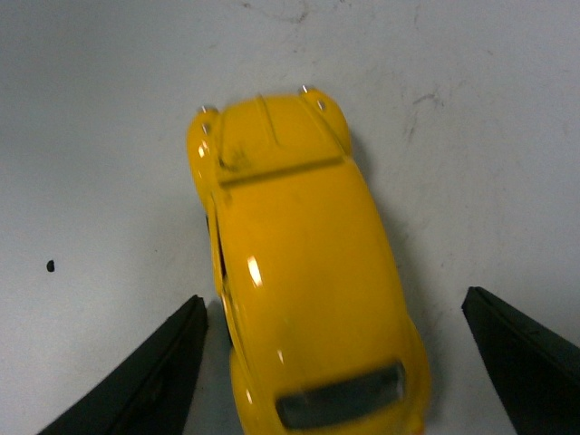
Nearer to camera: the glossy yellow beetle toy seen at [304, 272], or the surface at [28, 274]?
glossy yellow beetle toy seen at [304, 272]

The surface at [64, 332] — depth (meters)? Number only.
0.100

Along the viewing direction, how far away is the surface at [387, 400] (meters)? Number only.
0.077

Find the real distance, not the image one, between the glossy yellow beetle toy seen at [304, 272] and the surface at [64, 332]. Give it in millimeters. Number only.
72

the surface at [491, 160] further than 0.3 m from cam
no

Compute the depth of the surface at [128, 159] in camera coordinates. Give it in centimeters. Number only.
11.8

